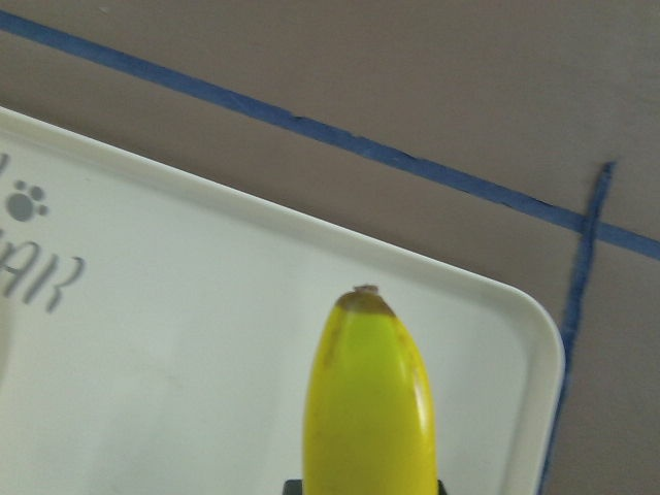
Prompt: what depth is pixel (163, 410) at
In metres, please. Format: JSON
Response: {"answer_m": 0.232}

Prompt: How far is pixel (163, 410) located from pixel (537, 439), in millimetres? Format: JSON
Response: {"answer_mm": 192}

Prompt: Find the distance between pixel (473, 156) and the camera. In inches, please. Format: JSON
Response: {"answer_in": 10.6}

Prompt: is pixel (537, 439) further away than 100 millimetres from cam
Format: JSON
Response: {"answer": true}

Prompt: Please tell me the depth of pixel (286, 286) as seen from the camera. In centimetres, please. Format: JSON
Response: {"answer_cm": 24.5}

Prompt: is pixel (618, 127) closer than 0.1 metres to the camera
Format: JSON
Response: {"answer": false}

